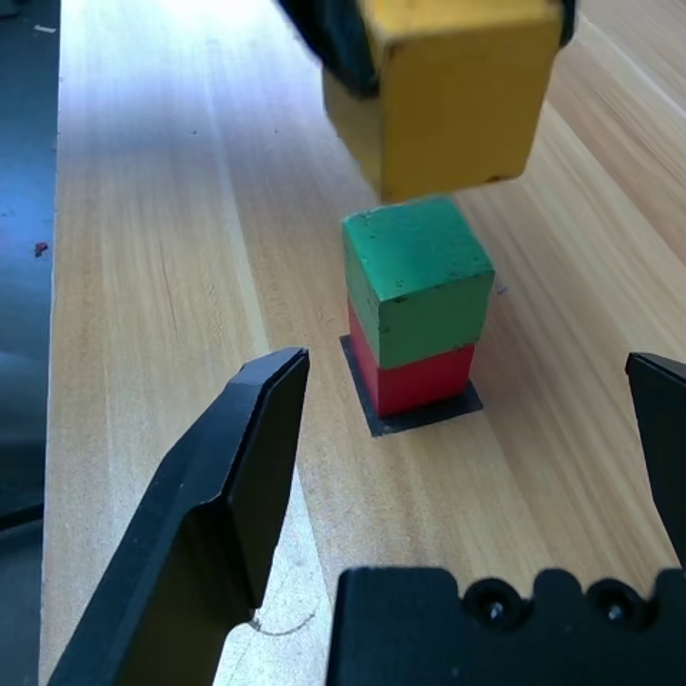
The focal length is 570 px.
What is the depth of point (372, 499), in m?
0.215
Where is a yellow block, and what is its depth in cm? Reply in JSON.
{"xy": [465, 65], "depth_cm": 10.8}
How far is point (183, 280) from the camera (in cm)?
27.3
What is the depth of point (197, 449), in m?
0.087
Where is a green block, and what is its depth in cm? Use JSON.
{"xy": [420, 272], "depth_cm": 17.8}
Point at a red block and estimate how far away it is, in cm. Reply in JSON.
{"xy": [423, 382], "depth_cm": 22.4}
